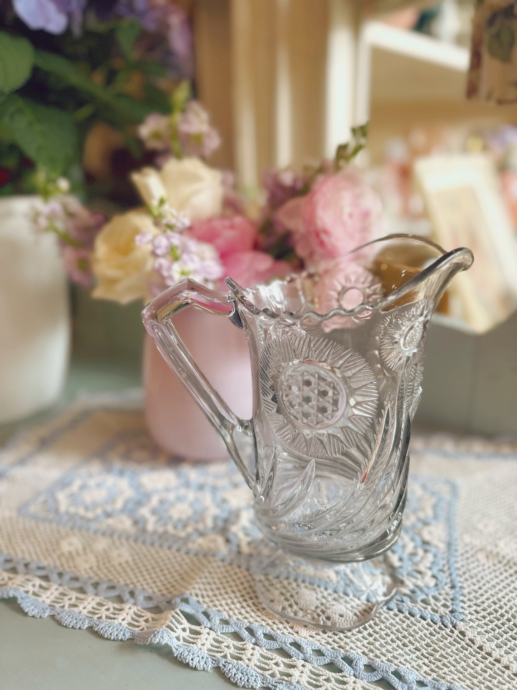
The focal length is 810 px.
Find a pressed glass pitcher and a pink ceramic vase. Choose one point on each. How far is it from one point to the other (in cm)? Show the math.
Pressed glass pitcher: at (325, 408), depth ≈ 35.5 cm
Pink ceramic vase: at (175, 398), depth ≈ 47.9 cm
Gap in the image plane ≈ 7.9 cm
Depth gap = 47.9 - 35.5 = 12.4 cm
Total distance = sqrt(gap in the image plane^2 + depth gap^2) = sqrt(7.9^2 + 12.4^2) = 14.7 cm
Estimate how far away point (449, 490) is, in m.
0.461
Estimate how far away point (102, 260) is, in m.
0.453
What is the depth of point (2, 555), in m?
0.407
